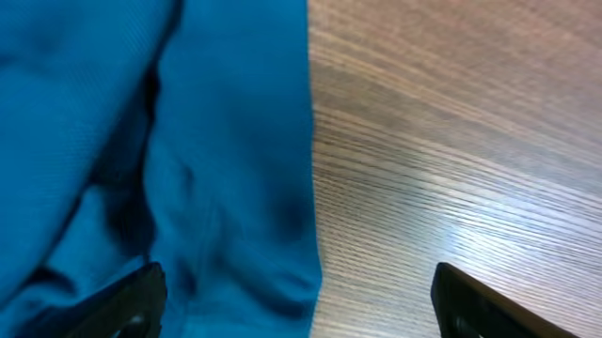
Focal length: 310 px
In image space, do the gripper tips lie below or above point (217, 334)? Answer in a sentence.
In the photo, the gripper tips are above point (217, 334).
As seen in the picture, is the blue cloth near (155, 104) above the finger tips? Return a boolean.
True.
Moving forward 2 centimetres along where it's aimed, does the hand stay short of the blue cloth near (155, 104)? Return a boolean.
True
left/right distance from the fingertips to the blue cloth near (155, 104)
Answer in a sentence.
To line the gripper up with the blue cloth near (155, 104), it needs to move 53 millimetres left.
